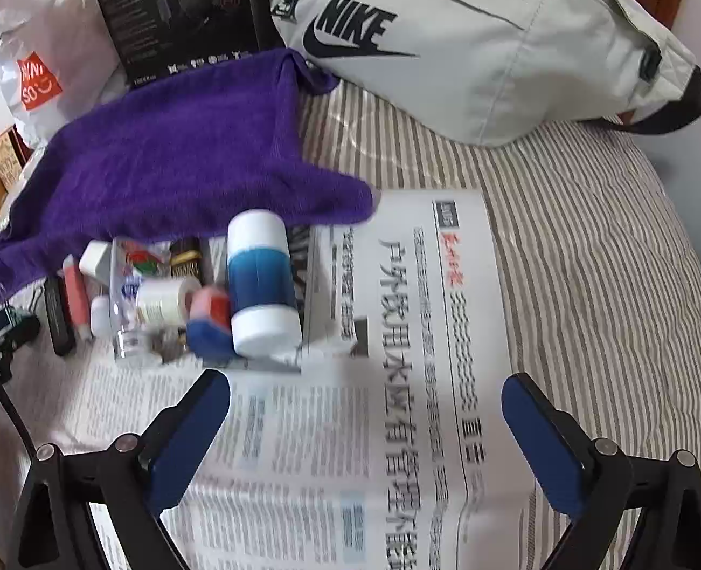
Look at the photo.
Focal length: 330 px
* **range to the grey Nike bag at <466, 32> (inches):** 6.5
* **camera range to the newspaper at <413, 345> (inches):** 6.9
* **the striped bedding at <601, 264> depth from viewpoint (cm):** 19.5
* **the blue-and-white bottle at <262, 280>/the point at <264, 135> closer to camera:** blue-and-white bottle at <262, 280>
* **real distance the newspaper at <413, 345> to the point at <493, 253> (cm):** 7.6
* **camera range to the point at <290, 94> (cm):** 23.8
